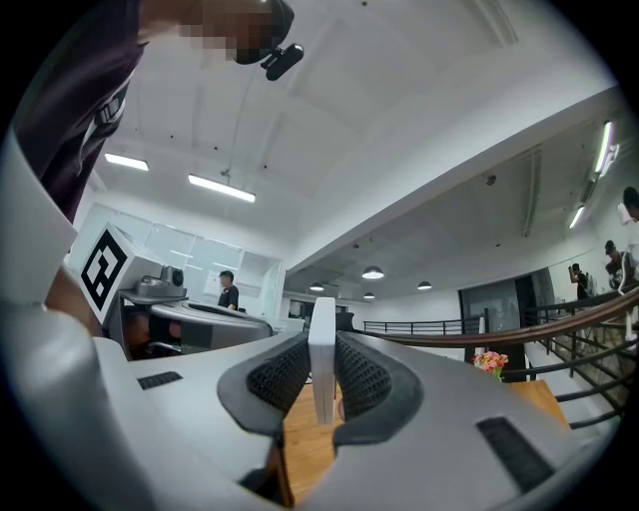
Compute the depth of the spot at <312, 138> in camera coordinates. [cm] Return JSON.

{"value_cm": 239.9}

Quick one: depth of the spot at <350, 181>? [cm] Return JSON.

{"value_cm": 247.0}

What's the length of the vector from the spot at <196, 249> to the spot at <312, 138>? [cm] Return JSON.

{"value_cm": 349.5}

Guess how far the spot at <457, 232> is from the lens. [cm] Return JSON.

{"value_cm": 364.5}

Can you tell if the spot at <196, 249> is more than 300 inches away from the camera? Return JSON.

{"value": false}

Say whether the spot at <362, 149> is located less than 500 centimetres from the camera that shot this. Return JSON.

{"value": true}

